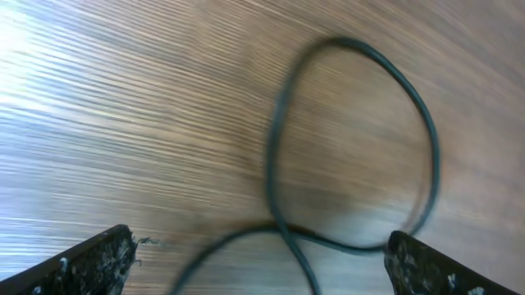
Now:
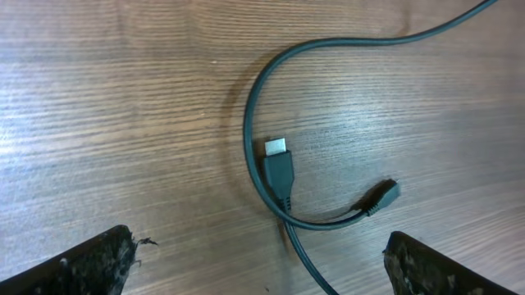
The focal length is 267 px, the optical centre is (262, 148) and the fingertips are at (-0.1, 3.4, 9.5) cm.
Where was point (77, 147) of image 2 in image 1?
[106, 128]
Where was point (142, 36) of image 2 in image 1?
[204, 53]
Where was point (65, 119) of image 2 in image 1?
[106, 98]
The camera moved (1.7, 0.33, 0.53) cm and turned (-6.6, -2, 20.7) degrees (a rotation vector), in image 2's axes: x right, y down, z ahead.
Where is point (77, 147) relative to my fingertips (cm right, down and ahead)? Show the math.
In image 1: (106, 128)
Lens distortion: small
Without the rotation = (106, 128) rotated by (6.6, 2, -20.7) degrees = (115, 152)
Disparity in x = 115 - 77 = 38 px
Pixels from centre = 115 - 262 = -147 px
Depth = (focal length * move right - pixels from centre * move ahead) / disparity = (267 * 1.7 - (-147) * 0.53) / 38 = (453.9 - (-77.91)) / 38 = 531.81 / 38 = 14.0 cm
Right of the camera = (x - centre x) * depth / focal length = (77 - 262) * 14.0 / 267 = -9.7 cm
Down from the camera = (y - centre y) * depth / focal length = (147 - 148) * 14.0 / 267 = -0.1 cm
Offset = (right, down, depth) - fingertips = (-9.7, -0.1, 14.0) - (-0.1, 3.4, 9.5) = (-9.6, -3.5, 4.5) cm
Would the fingertips close on that exact spot? no
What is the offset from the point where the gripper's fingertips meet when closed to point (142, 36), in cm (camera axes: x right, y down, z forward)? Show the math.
In image 1: (204, 53)
Lens distortion: small
Without the rotation = (204, 53) rotated by (6.6, 2, -20.7) degrees = (175, 45)
Disparity in x = 175 - 142 = 33 px
Pixels from centre = 175 - 262 = -87 px
Depth = (focal length * move right - pixels from centre * move ahead) / disparity = (267 * 1.7 - (-87) * 0.53) / 33 = (453.9 - (-46.11)) / 33 = 500.01 / 33 = 15.2 cm
Right of the camera = (x - centre x) * depth / focal length = (142 - 262) * 15.2 / 267 = -6.8 cm
Down from the camera = (y - centre y) * depth / focal length = (36 - 148) * 15.2 / 267 = -6.4 cm
Offset = (right, down, depth) - fingertips = (-6.8, -6.4, 15.2) - (-0.1, 3.4, 9.5) = (-6.7, -9.8, 5.7) cm
Would the fingertips close on that exact spot? no
